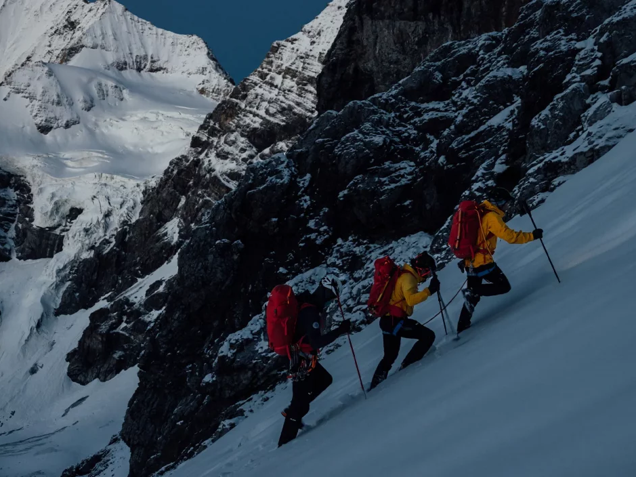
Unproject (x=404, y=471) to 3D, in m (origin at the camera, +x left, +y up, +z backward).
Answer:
(-0.53, -1.45, -3.70)

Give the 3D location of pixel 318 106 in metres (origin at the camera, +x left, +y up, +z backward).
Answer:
(-0.07, 11.00, -49.91)

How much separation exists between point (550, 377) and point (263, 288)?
94.5 ft

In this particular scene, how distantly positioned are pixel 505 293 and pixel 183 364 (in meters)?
29.5

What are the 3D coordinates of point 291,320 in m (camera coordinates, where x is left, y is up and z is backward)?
(0.35, -1.10, -8.06)

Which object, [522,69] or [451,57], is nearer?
[522,69]

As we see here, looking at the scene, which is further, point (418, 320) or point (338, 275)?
point (338, 275)

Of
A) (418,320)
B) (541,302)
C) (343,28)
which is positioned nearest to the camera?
(541,302)

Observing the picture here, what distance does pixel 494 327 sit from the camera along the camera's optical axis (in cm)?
682

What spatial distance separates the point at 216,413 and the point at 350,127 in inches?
641

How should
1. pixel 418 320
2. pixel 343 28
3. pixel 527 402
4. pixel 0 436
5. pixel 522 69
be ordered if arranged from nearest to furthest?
1. pixel 527 402
2. pixel 418 320
3. pixel 522 69
4. pixel 343 28
5. pixel 0 436

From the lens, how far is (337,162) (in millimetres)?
30968

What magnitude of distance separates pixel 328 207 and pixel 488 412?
27921mm

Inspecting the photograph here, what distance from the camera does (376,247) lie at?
1171 inches

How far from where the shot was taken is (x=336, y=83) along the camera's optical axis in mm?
47603

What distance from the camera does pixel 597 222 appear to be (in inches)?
350

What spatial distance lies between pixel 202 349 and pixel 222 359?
5.27 m

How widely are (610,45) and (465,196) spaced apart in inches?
300

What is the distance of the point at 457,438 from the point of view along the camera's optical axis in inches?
142

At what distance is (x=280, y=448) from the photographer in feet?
27.5

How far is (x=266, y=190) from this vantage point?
32254 millimetres

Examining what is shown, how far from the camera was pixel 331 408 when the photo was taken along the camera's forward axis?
30.0 ft

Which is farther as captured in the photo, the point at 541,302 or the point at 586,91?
the point at 586,91
